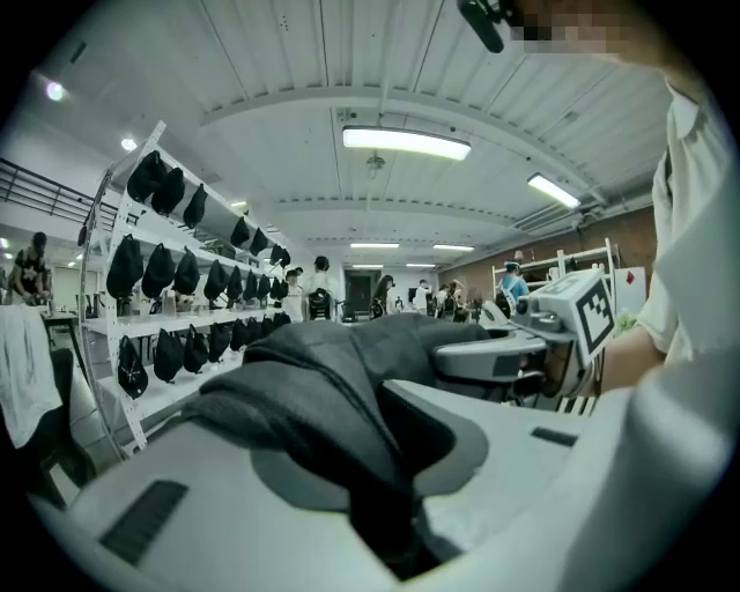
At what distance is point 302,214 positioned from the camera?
3248mm

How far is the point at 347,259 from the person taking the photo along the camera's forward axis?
5.08 meters

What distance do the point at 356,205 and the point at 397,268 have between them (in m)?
2.76

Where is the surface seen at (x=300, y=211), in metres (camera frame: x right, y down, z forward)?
(-1.214, -1.492, 2.782)

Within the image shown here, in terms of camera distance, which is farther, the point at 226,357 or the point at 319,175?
the point at 319,175

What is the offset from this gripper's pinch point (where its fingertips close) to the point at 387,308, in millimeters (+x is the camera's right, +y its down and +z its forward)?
(275, 136, 2475)

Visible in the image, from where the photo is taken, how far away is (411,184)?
2404 millimetres

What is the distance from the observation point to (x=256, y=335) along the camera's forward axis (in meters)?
1.36

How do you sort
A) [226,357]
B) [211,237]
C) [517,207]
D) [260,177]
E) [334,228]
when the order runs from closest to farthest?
1. [226,357]
2. [211,237]
3. [260,177]
4. [517,207]
5. [334,228]

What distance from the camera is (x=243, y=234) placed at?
117.2 cm

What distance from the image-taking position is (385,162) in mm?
1948

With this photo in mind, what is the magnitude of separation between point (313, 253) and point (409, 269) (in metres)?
2.94

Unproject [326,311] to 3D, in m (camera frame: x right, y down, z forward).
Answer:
(-0.505, 0.193, 2.037)

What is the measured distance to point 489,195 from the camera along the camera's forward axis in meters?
2.45

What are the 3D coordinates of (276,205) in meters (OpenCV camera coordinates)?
(-1.667, -1.639, 2.741)

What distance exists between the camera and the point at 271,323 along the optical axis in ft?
5.44

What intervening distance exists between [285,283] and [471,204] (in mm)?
3466

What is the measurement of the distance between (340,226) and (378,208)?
1.34m

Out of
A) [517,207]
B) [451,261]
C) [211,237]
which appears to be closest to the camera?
[211,237]

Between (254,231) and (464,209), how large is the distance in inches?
139.88

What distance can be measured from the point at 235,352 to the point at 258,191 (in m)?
2.53

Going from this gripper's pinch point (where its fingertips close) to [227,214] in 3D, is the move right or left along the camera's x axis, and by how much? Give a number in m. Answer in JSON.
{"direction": "left", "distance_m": 1.152}

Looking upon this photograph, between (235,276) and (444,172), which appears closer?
(235,276)

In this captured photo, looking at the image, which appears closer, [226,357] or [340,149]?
[226,357]

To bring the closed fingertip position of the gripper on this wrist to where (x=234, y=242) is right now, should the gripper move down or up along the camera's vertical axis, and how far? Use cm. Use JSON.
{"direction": "up", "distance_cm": 47.8}

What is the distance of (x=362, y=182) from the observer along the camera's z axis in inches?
93.62

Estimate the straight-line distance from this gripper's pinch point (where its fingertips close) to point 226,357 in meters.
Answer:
1.61
